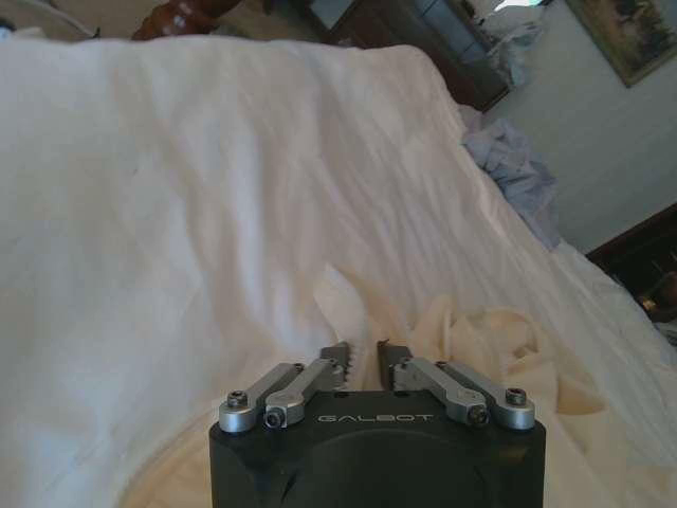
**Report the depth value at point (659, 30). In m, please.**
It's roughly 2.702 m from the lens.

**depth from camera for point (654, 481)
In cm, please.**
55.0 cm.

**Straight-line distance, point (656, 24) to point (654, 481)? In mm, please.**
~3233 mm

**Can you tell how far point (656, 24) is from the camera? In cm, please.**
Looks like 269.4 cm.

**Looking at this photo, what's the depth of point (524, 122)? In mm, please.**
Depth: 3123 mm.

